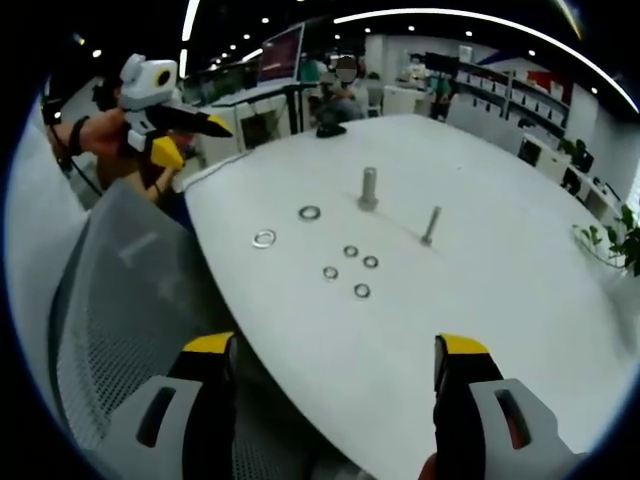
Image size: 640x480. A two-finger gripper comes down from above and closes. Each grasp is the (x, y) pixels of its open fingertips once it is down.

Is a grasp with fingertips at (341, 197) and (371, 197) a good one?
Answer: No

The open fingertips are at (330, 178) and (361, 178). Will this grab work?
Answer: No

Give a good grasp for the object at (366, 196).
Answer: [[355, 186], [382, 187]]

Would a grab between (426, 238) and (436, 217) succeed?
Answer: Yes

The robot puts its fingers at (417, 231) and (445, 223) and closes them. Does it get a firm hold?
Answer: Yes

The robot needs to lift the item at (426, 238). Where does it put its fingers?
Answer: [[421, 223], [440, 230]]

